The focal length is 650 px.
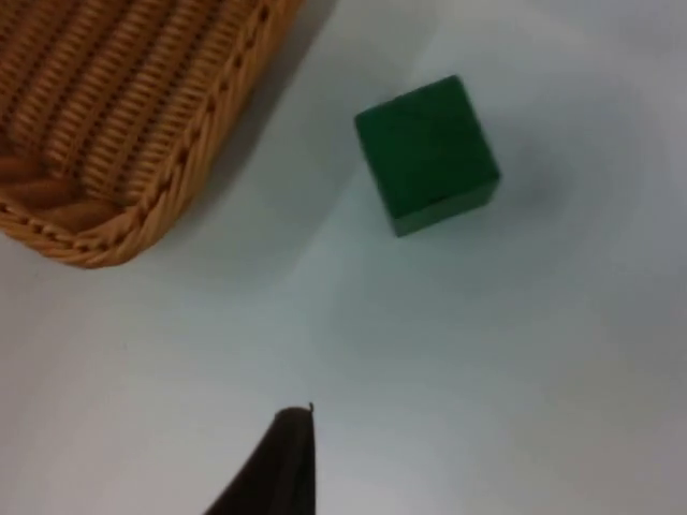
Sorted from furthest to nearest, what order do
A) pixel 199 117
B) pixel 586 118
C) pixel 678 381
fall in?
1. pixel 586 118
2. pixel 678 381
3. pixel 199 117

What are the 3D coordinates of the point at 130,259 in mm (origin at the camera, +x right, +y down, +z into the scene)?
(-88, -7, 272)

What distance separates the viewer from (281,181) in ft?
1.08

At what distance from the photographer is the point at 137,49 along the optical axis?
1.104 feet

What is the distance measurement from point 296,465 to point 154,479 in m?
0.25

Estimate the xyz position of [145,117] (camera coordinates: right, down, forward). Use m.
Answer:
(-0.099, -0.080, 0.331)

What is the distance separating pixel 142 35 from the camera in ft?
1.11

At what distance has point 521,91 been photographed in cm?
32.6

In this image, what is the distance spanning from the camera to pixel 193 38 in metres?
0.34

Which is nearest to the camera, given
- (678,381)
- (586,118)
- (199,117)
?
(199,117)

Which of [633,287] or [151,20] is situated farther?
[151,20]

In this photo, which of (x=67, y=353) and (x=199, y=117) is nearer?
(x=199, y=117)

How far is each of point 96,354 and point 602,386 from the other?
0.24 metres

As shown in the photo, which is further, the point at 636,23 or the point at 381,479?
the point at 636,23

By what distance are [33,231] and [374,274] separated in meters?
0.15

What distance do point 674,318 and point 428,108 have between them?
0.15m

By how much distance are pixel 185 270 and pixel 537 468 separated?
7.55 inches

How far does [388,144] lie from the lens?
276 mm

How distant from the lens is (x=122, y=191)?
325 millimetres

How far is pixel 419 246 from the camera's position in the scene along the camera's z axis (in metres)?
0.32

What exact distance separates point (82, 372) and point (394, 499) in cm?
16.3

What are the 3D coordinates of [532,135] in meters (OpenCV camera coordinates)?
(0.093, -0.069, 0.322)

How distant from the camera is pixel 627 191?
314mm
